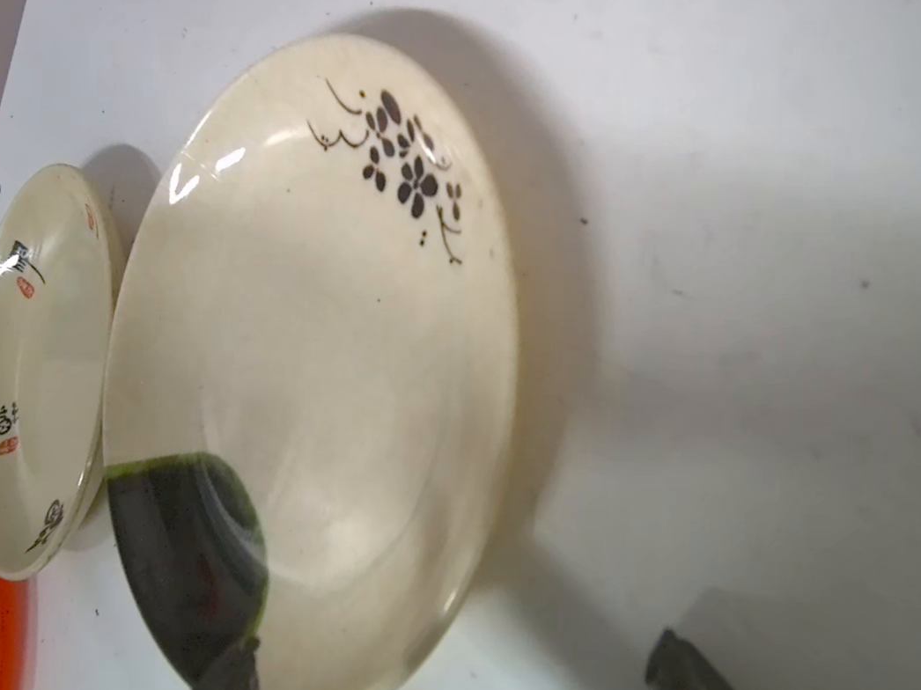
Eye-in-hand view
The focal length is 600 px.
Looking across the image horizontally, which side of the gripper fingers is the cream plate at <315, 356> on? Left.
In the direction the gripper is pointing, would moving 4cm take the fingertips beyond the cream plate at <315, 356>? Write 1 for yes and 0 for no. 0
